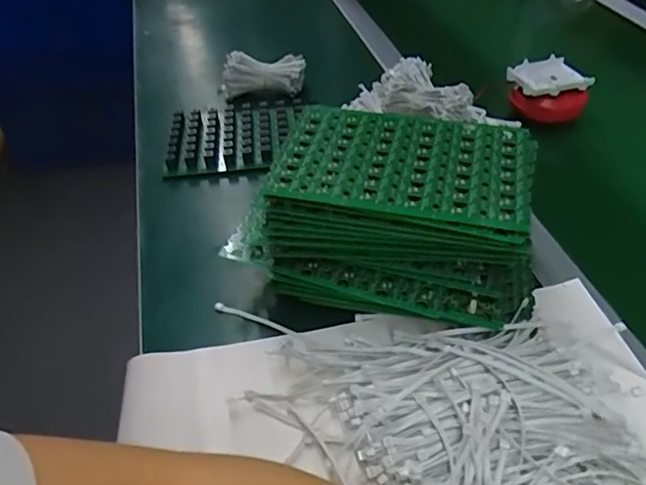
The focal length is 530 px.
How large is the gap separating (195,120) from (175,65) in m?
0.200

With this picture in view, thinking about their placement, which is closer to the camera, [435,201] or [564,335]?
[435,201]

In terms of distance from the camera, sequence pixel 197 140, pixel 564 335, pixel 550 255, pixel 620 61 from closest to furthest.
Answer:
pixel 564 335 < pixel 550 255 < pixel 197 140 < pixel 620 61

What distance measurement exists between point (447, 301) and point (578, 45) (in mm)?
991

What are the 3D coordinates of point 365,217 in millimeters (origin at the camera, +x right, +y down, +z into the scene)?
(29, -17, 366)

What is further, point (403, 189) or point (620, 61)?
point (620, 61)

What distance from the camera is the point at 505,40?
1.286m

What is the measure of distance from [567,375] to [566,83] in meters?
0.417

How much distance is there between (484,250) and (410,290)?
6.3cm

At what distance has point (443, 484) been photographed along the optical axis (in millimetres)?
335

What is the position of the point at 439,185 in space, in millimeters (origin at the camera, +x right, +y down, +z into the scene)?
(81, -39, 370)

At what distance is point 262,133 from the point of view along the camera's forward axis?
0.625 metres

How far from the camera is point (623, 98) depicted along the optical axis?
43.13 inches

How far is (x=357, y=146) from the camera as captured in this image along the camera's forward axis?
0.404m

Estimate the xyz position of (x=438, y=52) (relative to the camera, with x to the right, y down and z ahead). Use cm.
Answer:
(27.6, -45.2, 126.9)

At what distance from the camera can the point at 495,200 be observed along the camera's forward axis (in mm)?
363

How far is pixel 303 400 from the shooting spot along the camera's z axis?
1.284ft

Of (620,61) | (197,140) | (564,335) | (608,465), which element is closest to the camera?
(608,465)

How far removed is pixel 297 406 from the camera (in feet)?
1.280

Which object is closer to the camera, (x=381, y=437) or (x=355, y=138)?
(x=381, y=437)

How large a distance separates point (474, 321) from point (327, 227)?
129 mm

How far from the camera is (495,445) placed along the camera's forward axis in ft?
1.125

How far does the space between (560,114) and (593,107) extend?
0.592m
